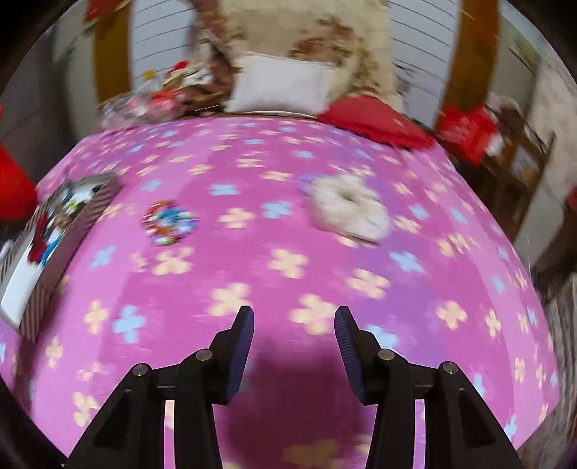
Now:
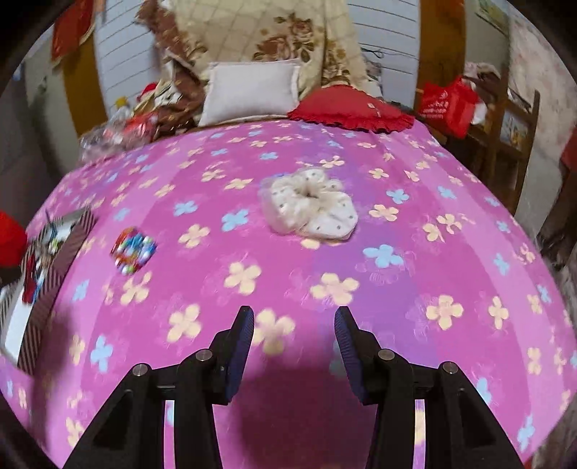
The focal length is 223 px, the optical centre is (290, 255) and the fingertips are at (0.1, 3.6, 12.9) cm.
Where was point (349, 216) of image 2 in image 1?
[383, 224]
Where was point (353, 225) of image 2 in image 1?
[384, 232]
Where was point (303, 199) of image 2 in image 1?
[343, 202]
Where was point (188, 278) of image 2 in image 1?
[231, 258]
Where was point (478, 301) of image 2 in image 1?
[478, 311]
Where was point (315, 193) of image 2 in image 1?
[354, 198]
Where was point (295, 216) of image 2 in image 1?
[336, 215]
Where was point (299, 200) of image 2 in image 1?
[340, 202]
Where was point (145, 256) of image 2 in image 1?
[185, 230]
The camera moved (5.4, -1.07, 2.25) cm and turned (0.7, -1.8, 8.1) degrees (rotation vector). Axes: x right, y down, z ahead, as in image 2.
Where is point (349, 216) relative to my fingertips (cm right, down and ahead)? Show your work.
Match in image 1: (383, 224)
Lens distortion: too large to triangulate
Depth by eye ≈ 24.3 cm
Right of the camera ≈ 6.7 cm
Down from the camera ≈ -4.4 cm
From the fingertips = (right, down, depth) - fingertips = (6.7, -4.4, 24.3) - (0.1, 3.6, 12.9) = (6.6, -8.0, 11.4) cm
Would closing now pinch that exact spot? no
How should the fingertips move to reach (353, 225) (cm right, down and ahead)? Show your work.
Match in image 1: (384, 232)
Lens distortion: too large to triangulate
Depth by eye ≈ 23.8 cm
Right of the camera ≈ 7.0 cm
Down from the camera ≈ -3.3 cm
From the fingertips = (right, down, depth) - fingertips = (7.0, -3.3, 23.8) - (0.1, 3.6, 12.9) = (6.9, -6.9, 10.9) cm
Would closing now pinch that exact spot? no
